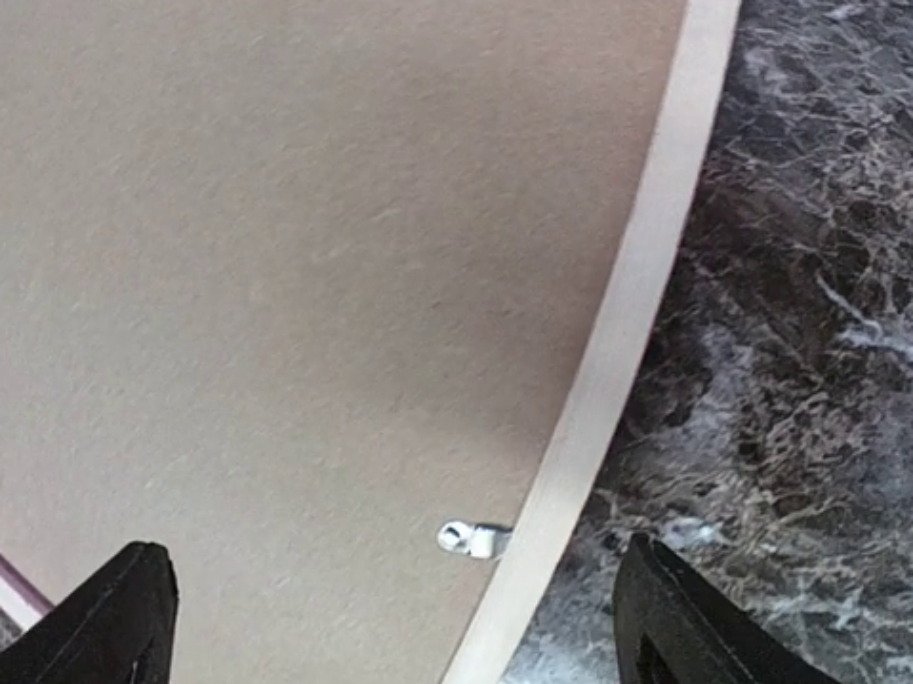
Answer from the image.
lateral move to align with the small metal clip at x=471, y=540: right 21 mm
forward TCP travel left to the small metal clip at x=471, y=540: 55 mm
